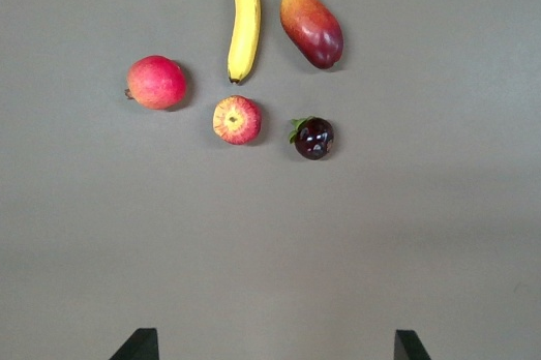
Along the image's horizontal, which way should someone push the oblong red-yellow mango to move it toward the larger all-red round fruit at pixel (158, 82), right or left?
Answer:
left
Setting something down next to the larger all-red round fruit at pixel (158, 82) but not between the yellow banana and the larger all-red round fruit at pixel (158, 82), which side of the larger all-red round fruit at pixel (158, 82) should it go, right or left?
Answer:
left
In a top-to-bottom list of what's in the photo, would the yellow banana be placed ahead of the dark purple round fruit at pixel (316, 137)?
Answer:
yes
